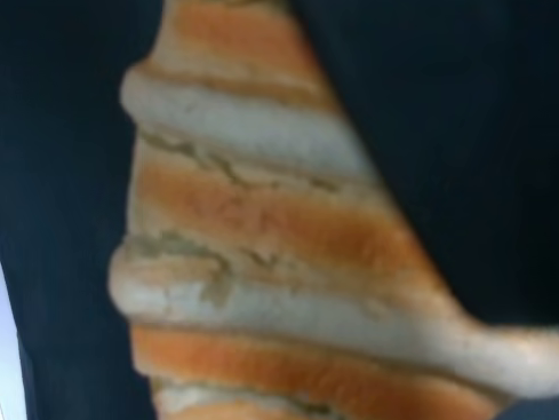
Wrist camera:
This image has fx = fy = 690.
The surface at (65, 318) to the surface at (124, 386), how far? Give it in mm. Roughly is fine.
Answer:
About 45 mm apart.
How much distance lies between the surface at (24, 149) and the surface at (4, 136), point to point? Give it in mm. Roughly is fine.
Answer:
That's roughly 11 mm.
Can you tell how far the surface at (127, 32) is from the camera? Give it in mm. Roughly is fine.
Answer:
Somewhere near 342 mm.
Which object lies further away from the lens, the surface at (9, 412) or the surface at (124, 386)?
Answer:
The surface at (9, 412) is the more distant one.
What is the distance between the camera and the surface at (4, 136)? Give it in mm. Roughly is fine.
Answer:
Roughly 346 mm.
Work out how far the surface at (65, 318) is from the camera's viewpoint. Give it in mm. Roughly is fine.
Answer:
About 354 mm from the camera.
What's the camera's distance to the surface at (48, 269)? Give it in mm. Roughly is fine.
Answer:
Roughly 352 mm.
